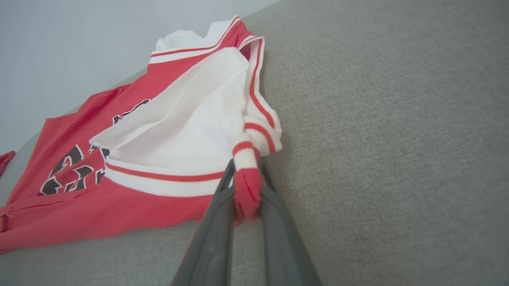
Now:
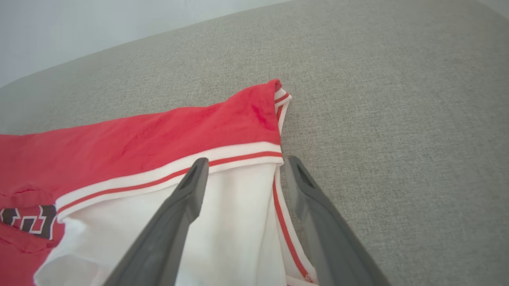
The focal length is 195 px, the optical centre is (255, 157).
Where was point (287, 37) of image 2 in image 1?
[273, 27]
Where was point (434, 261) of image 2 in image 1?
[460, 193]
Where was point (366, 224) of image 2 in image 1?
[372, 168]
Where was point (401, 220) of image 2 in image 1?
[411, 158]
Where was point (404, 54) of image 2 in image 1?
[388, 10]
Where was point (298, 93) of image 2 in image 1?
[287, 68]
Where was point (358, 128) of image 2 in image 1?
[350, 82]
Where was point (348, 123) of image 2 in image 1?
[339, 80]
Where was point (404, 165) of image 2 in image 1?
[404, 104]
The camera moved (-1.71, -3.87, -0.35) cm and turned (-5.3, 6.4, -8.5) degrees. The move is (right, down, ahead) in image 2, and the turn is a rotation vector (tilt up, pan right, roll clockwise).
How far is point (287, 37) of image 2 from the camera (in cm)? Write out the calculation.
Match in image 1: (273, 27)
Lens distortion: small
Without the rotation = (273, 27) rotated by (5.3, -6.4, 8.5) degrees = (273, 4)
Parallax in y = 4 − 37 = -33 px
Pixels from centre = 4 − 157 = -153 px
Depth = (focal length × move down − pixels from centre × move ahead) ÷ parallax = (195 × (-3.87) − (-153) × (-0.35)) ÷ (-33) = (-754.65 − 53.55) ÷ (-33) = -808.2 ÷ (-33) = 24.5 cm
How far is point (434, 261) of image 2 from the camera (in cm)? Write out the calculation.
Match in image 1: (460, 193)
Lens distortion: too large to triangulate
Depth by eye ≈ 11.1 cm
